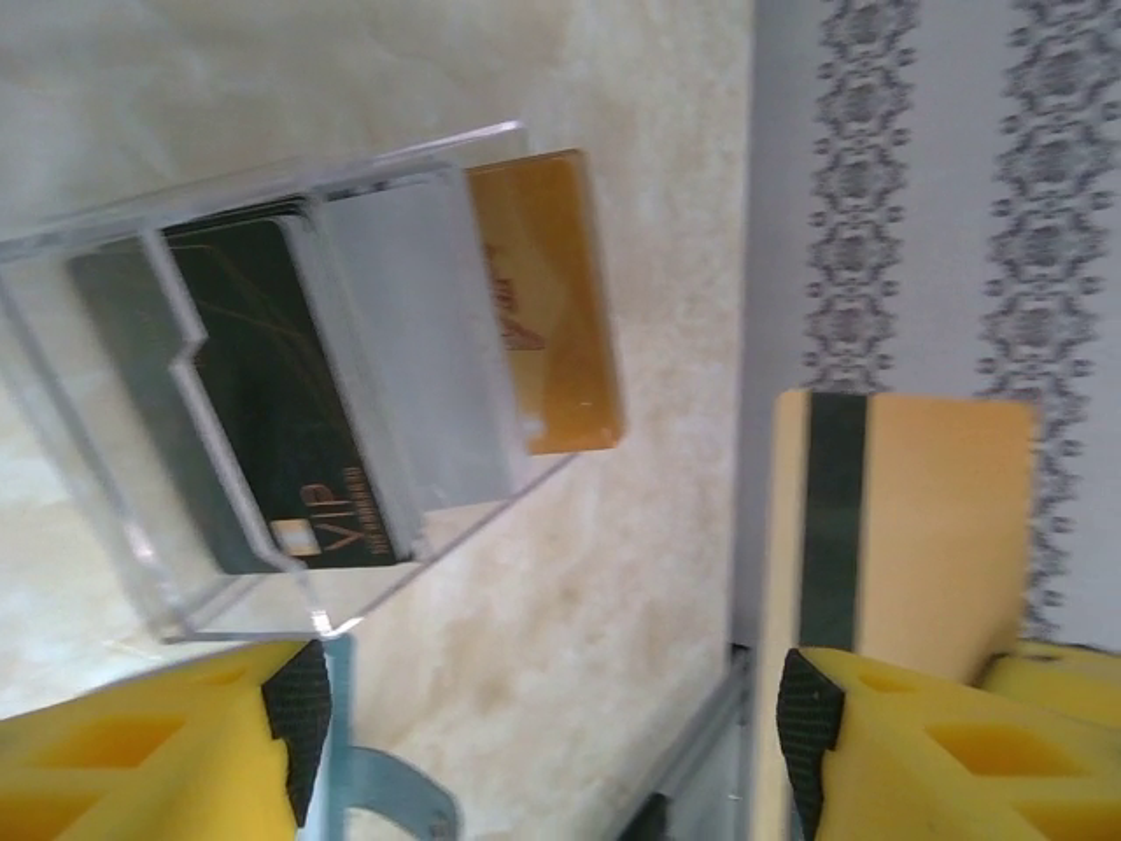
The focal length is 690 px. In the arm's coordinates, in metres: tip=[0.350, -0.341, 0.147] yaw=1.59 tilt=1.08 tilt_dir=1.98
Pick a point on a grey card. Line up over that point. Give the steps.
Grey card: pixel (412, 335)
Spot straight below the gripper: (73, 540)
Offset right in the picture ≈ 0.053 m
Offset up in the picture ≈ 0.047 m
Picture right, in the arm's axes = (cos(yaw), sin(yaw)) = (cos(1.59), sin(1.59)) = (-0.019, 1.000)
Picture up, in the arm's axes = (-sin(yaw), cos(yaw)) = (-1.000, -0.019)
Move = offset right × picture right + offset up × picture up = 0.053 × (-0.019, 1.000) + 0.047 × (-1.000, -0.019) = (-0.048, 0.052) m
Target = tip + move = (0.350, -0.341) + (-0.048, 0.052) = (0.302, -0.289) m
Distance to move = √((-0.048)² + 0.052²) = 0.071 m
Already lined up (within 0.02 m)? 0.071 ≥ 0.02, so no
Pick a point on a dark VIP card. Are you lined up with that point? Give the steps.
Dark VIP card: pixel (282, 403)
Spot straight below the gripper: (73, 540)
Offset right in the picture ≈ 0.022 m
Offset up in the picture ≈ 0.033 m
Picture right, in the arm's axes = (cos(yaw), sin(yaw)) = (cos(1.59), sin(1.59)) = (-0.019, 1.000)
Picture up, in the arm's axes = (-sin(yaw), cos(yaw)) = (-1.000, -0.019)
Move = offset right × picture right + offset up × picture up = 0.022 × (-0.019, 1.000) + 0.033 × (-1.000, -0.019) = (-0.033, 0.021) m
Target = tip + move = (0.350, -0.341) + (-0.033, 0.021) = (0.317, -0.320) m
Distance to move = √((-0.033)² + 0.021²) = 0.039 m
Lined up (within 0.02 m)? 0.039 ≥ 0.02, so no
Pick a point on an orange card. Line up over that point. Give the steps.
Orange card: pixel (552, 298)
Spot straight below the gripper: (73, 540)
Offset right in the picture ≈ 0.091 m
Offset up in the picture ≈ 0.058 m
Picture right, in the arm's axes = (cos(yaw), sin(yaw)) = (cos(1.59), sin(1.59)) = (-0.019, 1.000)
Picture up, in the arm's axes = (-sin(yaw), cos(yaw)) = (-1.000, -0.019)
Move = offset right × picture right + offset up × picture up = 0.091 × (-0.019, 1.000) + 0.058 × (-1.000, -0.019) = (-0.060, 0.090) m
Target = tip + move = (0.350, -0.341) + (-0.060, 0.090) = (0.290, -0.251) m
Distance to move = √((-0.060)² + 0.090²) = 0.108 m
Already lined up (within 0.02 m)? 0.108 ≥ 0.02, so no
